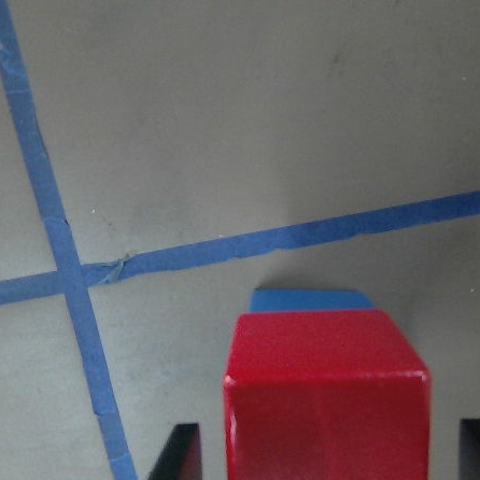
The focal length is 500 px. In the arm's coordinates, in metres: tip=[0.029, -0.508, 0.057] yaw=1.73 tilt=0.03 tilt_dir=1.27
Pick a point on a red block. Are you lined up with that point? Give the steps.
Red block: pixel (327, 387)
Spot straight below the gripper: (327, 438)
Error right in the picture ≈ -0.002 m
Error up in the picture ≈ 0.031 m
Picture right, in the arm's axes = (cos(yaw), sin(yaw)) = (cos(1.73), sin(1.73)) = (-0.159, 0.987)
Picture up, in the arm's axes = (-sin(yaw), cos(yaw)) = (-0.987, -0.159)
Move = error right × picture right + error up × picture up = -0.002 × (-0.159, 0.987) + 0.031 × (-0.987, -0.159) = (-0.030, -0.007) m
New position = tip + move = (0.029, -0.508) + (-0.030, -0.007) = (-0.001, -0.515) m
Distance to move = √((-0.030)² + (-0.007)²) = 0.031 m
Lined up (within 0.02 m)? 0.031 ≥ 0.02, so no
